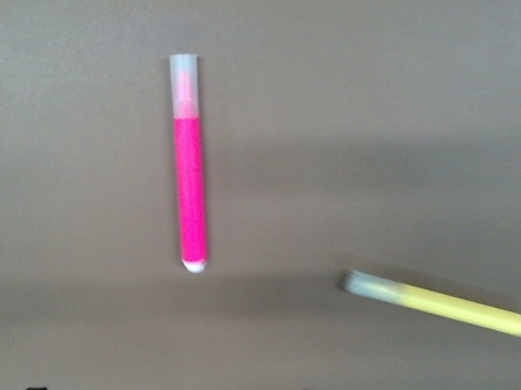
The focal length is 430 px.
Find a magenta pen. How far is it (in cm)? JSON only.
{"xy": [182, 65], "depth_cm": 25.2}
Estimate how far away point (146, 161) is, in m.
0.275
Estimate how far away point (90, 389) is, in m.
0.330
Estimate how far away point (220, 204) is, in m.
0.283
